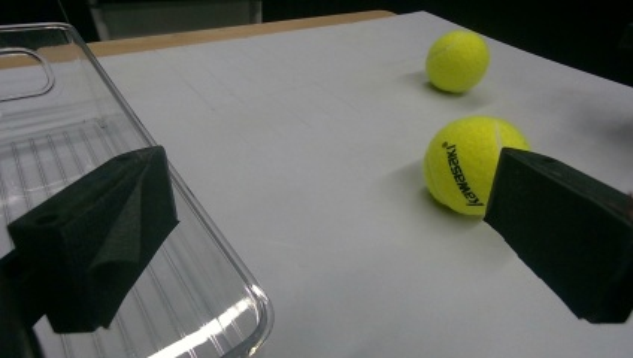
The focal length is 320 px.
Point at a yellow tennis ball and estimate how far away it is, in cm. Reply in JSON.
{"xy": [466, 145], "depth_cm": 19.8}
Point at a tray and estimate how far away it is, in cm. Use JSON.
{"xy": [196, 309], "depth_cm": 15.5}
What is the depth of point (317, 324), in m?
0.157
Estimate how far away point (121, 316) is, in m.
0.148
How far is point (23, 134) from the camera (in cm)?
23.8
